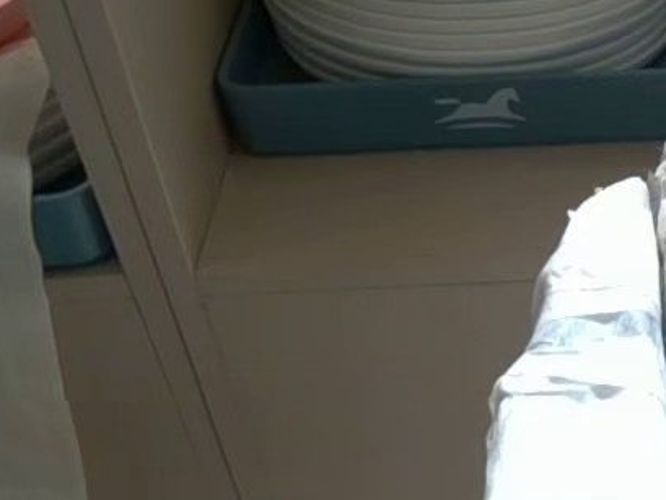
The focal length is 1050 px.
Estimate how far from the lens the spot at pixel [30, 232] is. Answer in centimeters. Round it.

Somewhere near 49 cm.

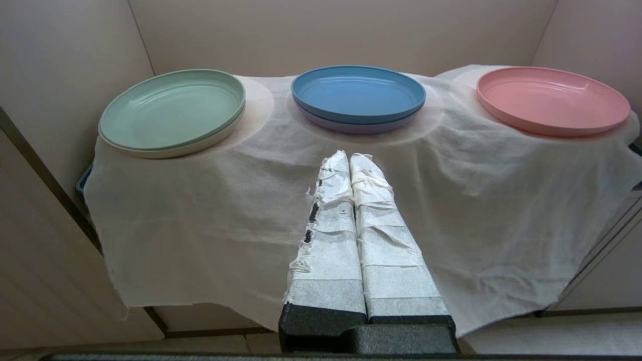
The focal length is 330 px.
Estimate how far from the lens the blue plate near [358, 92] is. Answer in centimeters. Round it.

Somewhere near 51 cm.

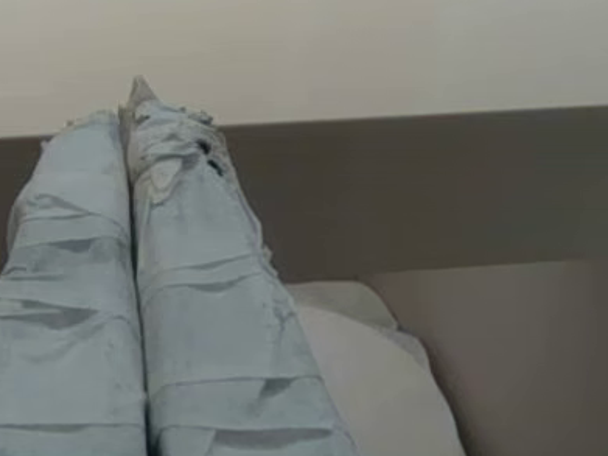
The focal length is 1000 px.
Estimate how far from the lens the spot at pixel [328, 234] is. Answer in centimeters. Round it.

Somewhere near 45 cm.

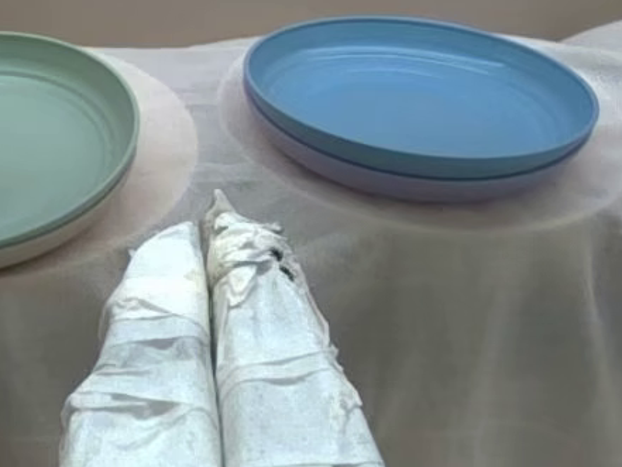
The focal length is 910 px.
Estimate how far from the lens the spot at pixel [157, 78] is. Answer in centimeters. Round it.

Somewhere near 58 cm.

